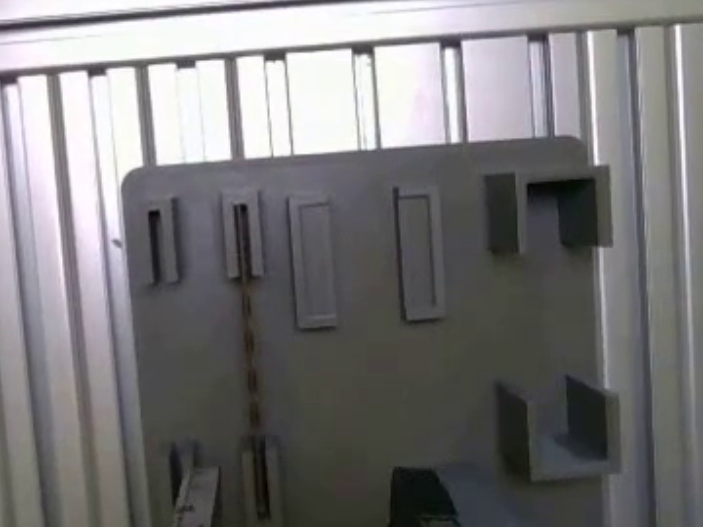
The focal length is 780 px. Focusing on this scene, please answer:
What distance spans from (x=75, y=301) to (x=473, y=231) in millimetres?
180

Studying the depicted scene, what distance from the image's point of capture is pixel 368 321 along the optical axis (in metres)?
0.347

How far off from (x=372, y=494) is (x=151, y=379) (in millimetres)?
113

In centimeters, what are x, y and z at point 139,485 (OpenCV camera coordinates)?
(-9.7, 10.2, 34.5)

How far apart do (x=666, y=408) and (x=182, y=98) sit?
26.3cm

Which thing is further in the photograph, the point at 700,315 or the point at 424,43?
the point at 700,315

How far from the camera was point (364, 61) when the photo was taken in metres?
0.348

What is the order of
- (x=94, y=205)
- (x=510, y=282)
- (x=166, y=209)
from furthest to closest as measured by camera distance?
(x=510, y=282)
(x=94, y=205)
(x=166, y=209)

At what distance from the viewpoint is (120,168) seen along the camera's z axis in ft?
1.091

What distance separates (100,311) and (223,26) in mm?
138

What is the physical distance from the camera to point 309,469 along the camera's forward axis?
0.349 metres

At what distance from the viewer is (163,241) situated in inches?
12.35

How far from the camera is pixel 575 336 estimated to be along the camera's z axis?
36.2 cm

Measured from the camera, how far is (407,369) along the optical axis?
35.2cm

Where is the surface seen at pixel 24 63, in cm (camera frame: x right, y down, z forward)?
(-14.4, -8.9, 32.3)

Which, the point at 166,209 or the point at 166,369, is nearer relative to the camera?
the point at 166,209

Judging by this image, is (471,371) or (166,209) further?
(471,371)

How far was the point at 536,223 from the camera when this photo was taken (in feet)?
1.166

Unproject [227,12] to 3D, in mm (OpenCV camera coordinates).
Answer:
(-55, -111, 337)

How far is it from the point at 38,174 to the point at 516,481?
0.257 m

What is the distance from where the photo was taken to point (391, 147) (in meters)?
0.350

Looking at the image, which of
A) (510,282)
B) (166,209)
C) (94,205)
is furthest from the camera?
(510,282)

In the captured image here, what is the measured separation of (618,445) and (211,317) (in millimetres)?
176
